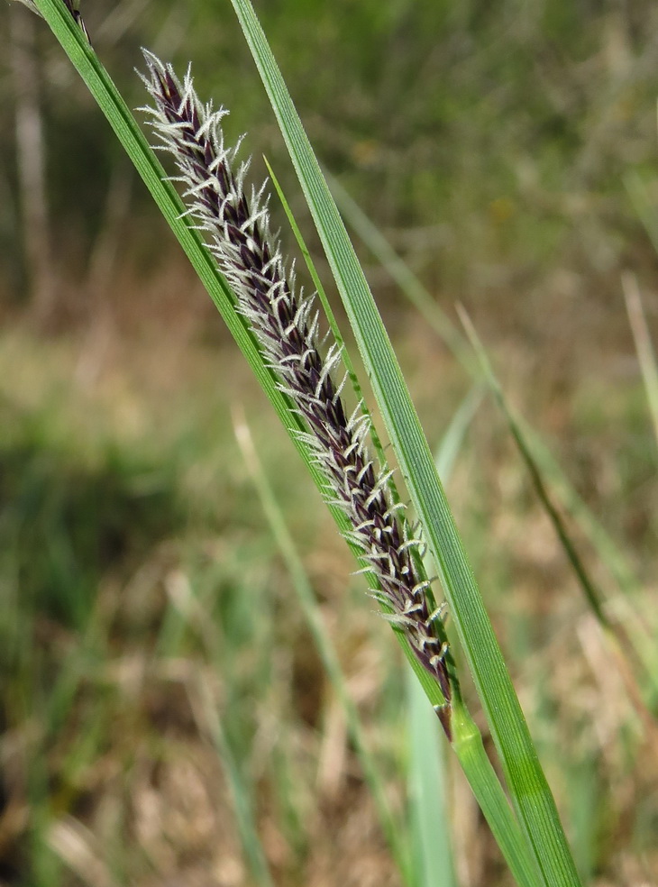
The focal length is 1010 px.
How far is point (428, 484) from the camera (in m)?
0.075
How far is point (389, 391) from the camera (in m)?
0.074
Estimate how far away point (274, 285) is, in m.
0.071
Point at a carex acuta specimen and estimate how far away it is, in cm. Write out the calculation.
Location: (300, 361)
Opposite edges: (149, 52), (446, 728)
Apparent size = sqrt((446 - 149)^2 + (728 - 52)^2) = 738 px
Physical size: about 5.4 cm
Distance = focal length * physical size / apparent size = 1010 * 5.4 / 738 = 7.4 cm
